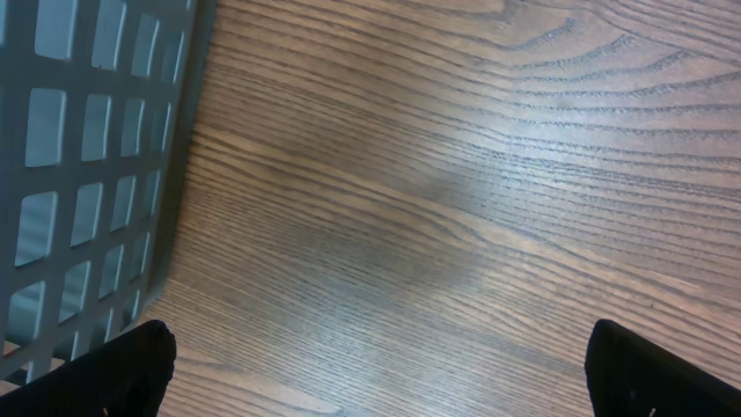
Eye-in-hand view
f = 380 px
how much do we shift the wrist sideways to center the fingers on the grey plastic basket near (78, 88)
(in centimeters) Format: JSON Use signs: + is right.
Answer: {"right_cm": -10.4}
Quick one: depth of the grey plastic basket in centimeters? Format: JSON
Answer: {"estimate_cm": 13.1}
quick one: wrist camera frame, up or down for the fingers to point at the grey plastic basket
Format: JSON
Answer: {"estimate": "up"}
